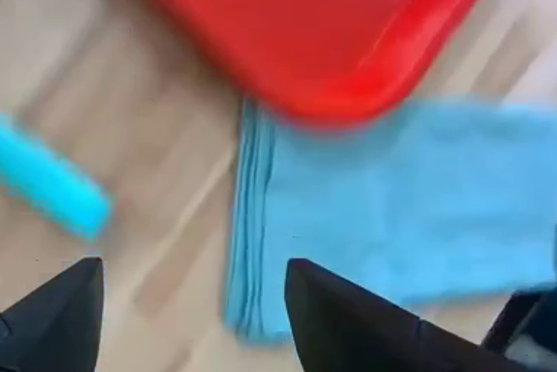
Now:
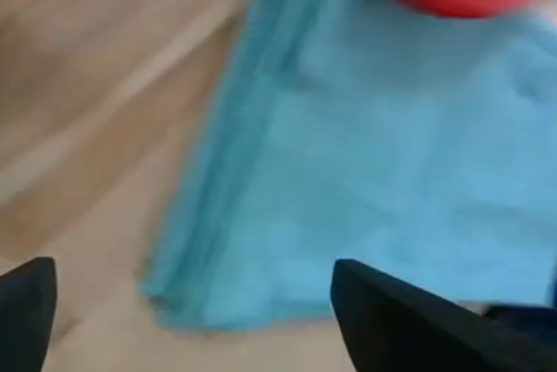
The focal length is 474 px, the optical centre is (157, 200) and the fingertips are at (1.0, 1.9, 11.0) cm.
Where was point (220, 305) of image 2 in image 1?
[271, 325]
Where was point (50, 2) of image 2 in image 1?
[141, 182]
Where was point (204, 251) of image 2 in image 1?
[254, 292]
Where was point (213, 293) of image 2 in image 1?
[270, 318]
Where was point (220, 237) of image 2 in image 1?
[260, 281]
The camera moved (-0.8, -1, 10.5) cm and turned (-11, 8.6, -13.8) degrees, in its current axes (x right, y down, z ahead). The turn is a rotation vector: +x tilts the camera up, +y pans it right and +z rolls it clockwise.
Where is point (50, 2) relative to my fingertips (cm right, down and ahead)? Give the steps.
Same point in image 1: (141, 182)
Lens distortion: small
Without the rotation = (141, 182) rotated by (11, -8.6, 13.8) degrees = (84, 76)
Shift in y = 76 - 2 = 74 px
Pixels from centre = 76 - 200 = -124 px
Depth = (focal length * move down - pixels from centre * move ahead) / shift = (474 * (-1) - (-124) * 10.5) / 74 = (-474 - (-1302)) / 74 = 828 / 74 = 11.2 cm
Right of the camera = (x - centre x) * depth / focal length = (50 - 157) * 11.2 / 474 = -2.5 cm
Down from the camera = (y - centre y) * depth / focal length = (2 - 200) * 11.2 / 474 = -4.7 cm
From the fingertips = (right, down, depth) - fingertips = (-2.5, -4.7, 11.2) - (1.0, 1.9, 11.0) = (-3.5, -6.6, 0.2) cm
Between the fingers? no
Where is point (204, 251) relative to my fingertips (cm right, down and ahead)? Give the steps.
Same point in image 1: (254, 292)
Lens distortion: small
Without the rotation = (254, 292) rotated by (11, -8.6, 13.8) degrees = (168, 211)
Shift in y = 211 - 251 = -40 px
Pixels from centre = 211 - 200 = 11 px
Depth = (focal length * move down - pixels from centre * move ahead) / shift = (474 * (-1) - 11 * 10.5) / (-40) = (-474 - 115.5) / (-40) = -589.5 / (-40) = 14.7 cm
Right of the camera = (x - centre x) * depth / focal length = (204 - 157) * 14.7 / 474 = 1.5 cm
Down from the camera = (y - centre y) * depth / focal length = (251 - 200) * 14.7 / 474 = 1.6 cm
From the fingertips = (right, down, depth) - fingertips = (1.5, 1.6, 14.7) - (1.0, 1.9, 11.0) = (0.5, -0.3, 3.7) cm
Between the fingers? no
